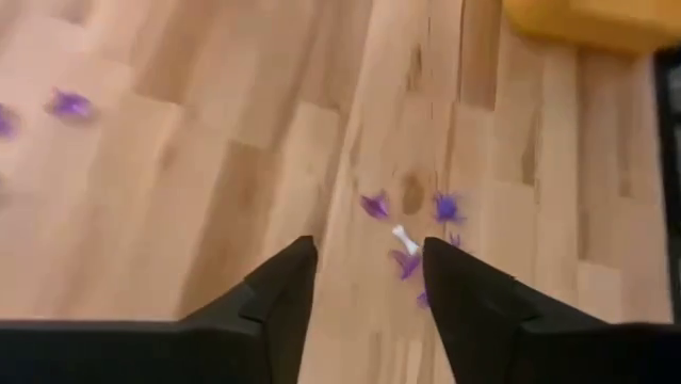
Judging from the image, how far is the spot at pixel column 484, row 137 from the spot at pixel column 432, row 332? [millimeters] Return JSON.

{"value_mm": 176}

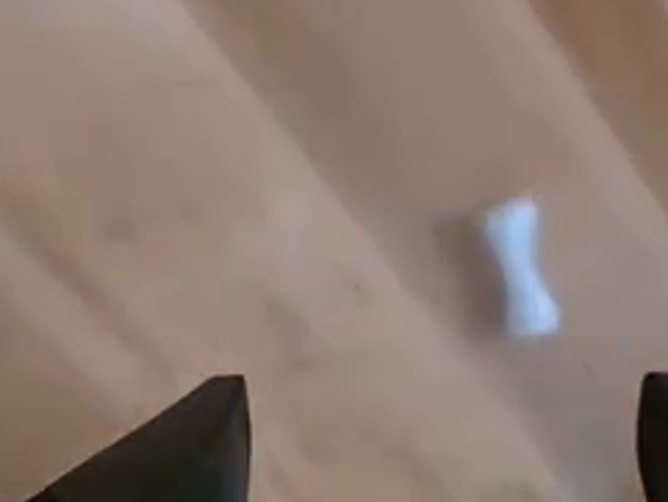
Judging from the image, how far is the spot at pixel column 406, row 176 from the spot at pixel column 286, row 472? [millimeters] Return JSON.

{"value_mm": 61}

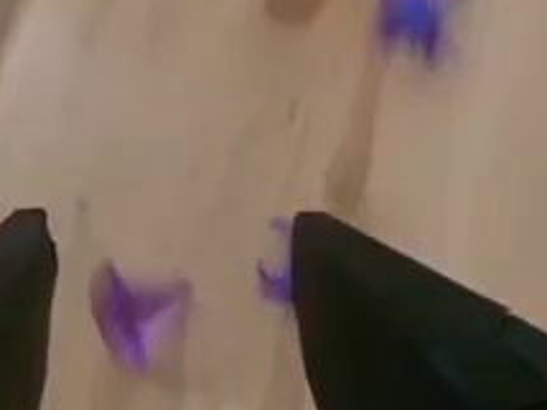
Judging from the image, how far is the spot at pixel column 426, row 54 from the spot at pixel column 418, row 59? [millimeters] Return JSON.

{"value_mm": 3}

